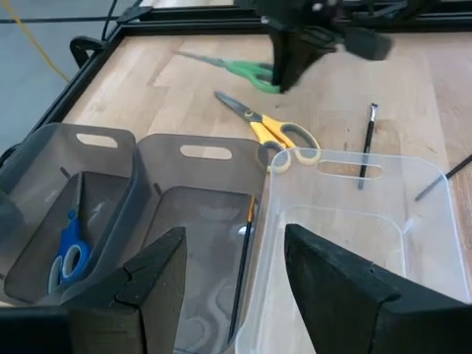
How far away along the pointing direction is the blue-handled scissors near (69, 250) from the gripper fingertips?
18.0 centimetres
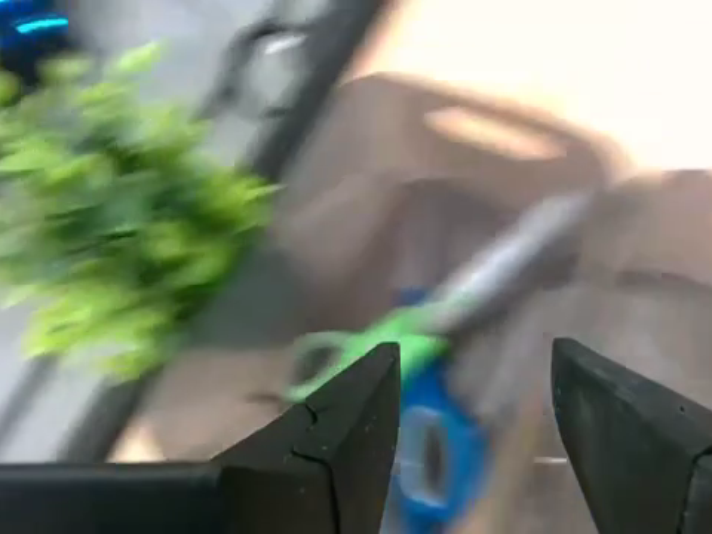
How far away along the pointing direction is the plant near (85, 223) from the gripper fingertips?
6.7 centimetres
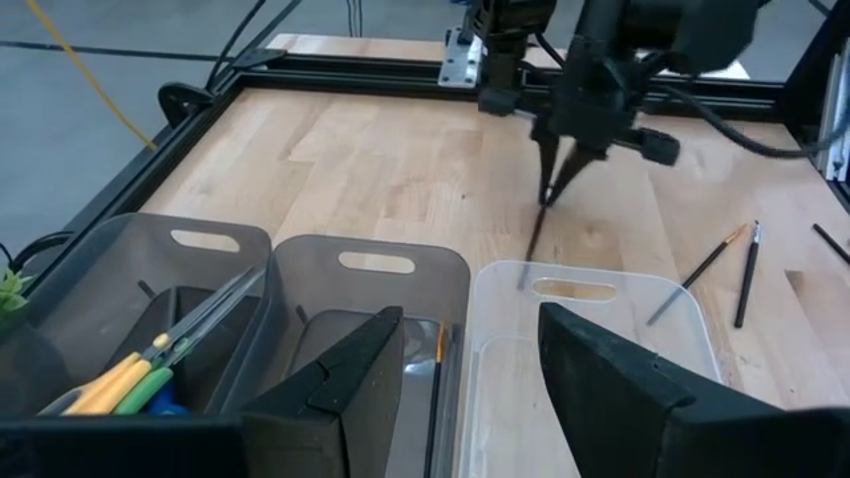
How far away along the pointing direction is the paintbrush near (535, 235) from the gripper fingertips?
29.3 centimetres
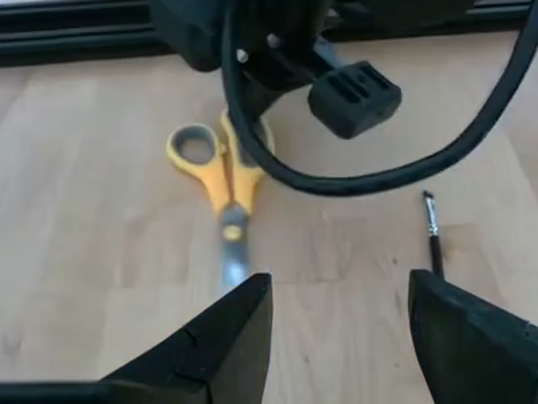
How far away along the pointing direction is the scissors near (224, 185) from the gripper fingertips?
19.2 centimetres
